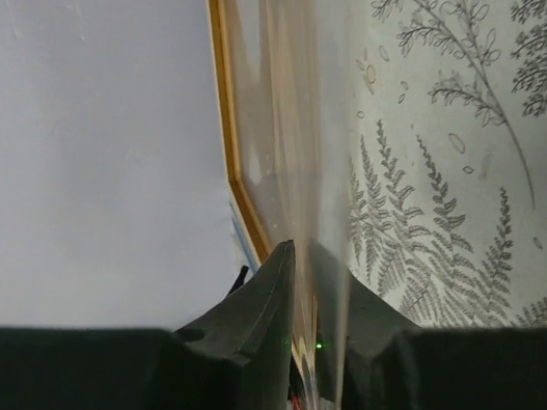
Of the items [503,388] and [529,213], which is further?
[529,213]

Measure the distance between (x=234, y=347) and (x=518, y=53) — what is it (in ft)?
0.314

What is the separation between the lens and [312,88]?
0.797 feet

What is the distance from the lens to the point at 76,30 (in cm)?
52.0

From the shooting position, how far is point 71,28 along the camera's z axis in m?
0.518

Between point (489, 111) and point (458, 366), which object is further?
point (489, 111)

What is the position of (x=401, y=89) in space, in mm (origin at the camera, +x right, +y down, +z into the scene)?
(47, -42, 160)

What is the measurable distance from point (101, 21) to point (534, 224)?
1.747ft

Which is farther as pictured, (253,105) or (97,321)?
(97,321)

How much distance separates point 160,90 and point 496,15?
1.719 feet

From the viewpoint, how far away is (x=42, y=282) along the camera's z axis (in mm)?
682

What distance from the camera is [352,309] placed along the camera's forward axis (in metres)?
0.088

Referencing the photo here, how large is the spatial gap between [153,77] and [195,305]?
403 mm

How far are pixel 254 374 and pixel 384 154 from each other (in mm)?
128

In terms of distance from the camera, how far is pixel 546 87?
0.324 ft

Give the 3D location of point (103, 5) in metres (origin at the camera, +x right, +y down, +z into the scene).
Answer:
(-0.191, -0.226, 0.515)

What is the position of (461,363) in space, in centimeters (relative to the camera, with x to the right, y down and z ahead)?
(1.4, 1.2, 3.2)

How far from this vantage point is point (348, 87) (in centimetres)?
20.1

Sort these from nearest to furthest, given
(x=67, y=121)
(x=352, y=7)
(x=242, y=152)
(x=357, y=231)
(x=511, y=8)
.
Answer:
(x=511, y=8) → (x=352, y=7) → (x=357, y=231) → (x=242, y=152) → (x=67, y=121)

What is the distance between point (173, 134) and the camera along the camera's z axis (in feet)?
2.031

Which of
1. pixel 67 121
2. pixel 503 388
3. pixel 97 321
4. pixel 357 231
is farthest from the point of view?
pixel 97 321

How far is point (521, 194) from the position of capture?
0.373 ft

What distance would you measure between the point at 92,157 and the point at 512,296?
0.575 meters
